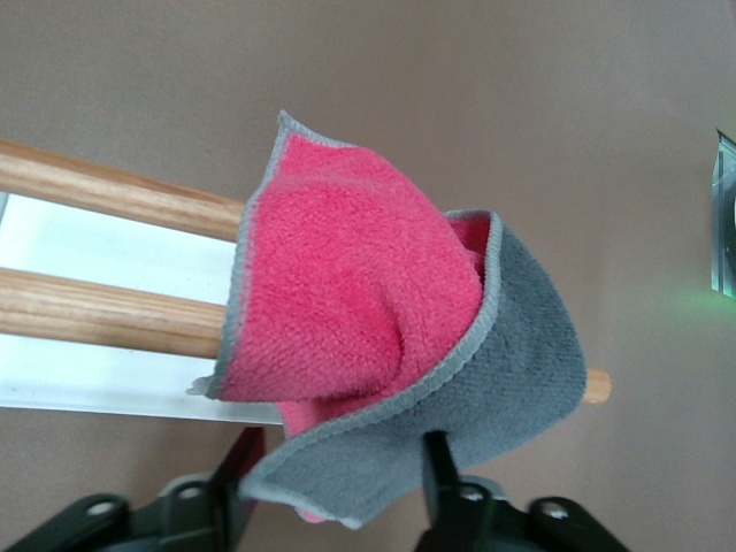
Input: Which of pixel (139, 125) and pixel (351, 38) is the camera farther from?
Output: pixel (351, 38)
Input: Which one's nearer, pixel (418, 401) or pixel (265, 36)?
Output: pixel (418, 401)
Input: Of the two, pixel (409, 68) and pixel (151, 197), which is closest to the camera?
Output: pixel (151, 197)
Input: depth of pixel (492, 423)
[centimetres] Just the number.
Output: 14.3
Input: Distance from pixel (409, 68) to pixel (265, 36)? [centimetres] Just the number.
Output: 10.5
